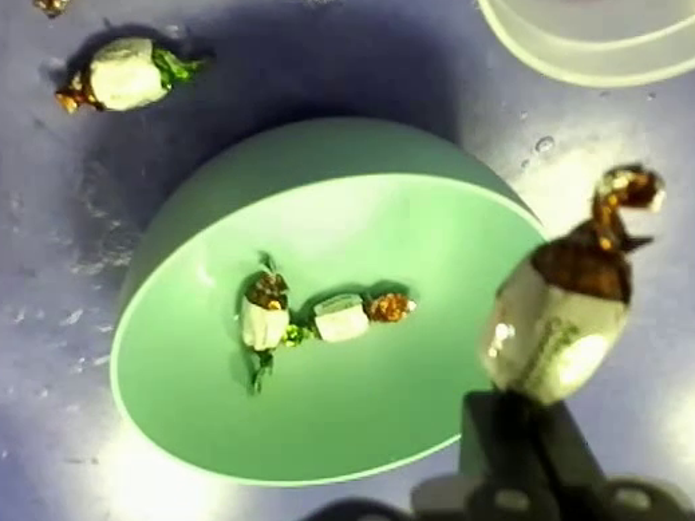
What's the front-to-back distance from the spot at <48, 95> to the green bowl at <326, 434>, relative to the camera (meters)? -> It's 0.085 metres deeper.
What's the front-to-back distance from the sweet at <559, 328> to the spot at <110, 139>, relative to the camera (meters)? -> It's 0.210 metres deeper.
What's the front-to-back distance from the spot at <579, 342> to the spot at <427, 312>, relative to the camera (meters)? -> It's 0.285 metres deeper.
What's the front-to-back distance from the spot at <145, 141> to the spot at <63, 402>, relative to the camera (meters)? -> It's 0.091 metres deeper.
Is the spot at <441, 91> in excess of 0.2 metres from the lens? -> yes
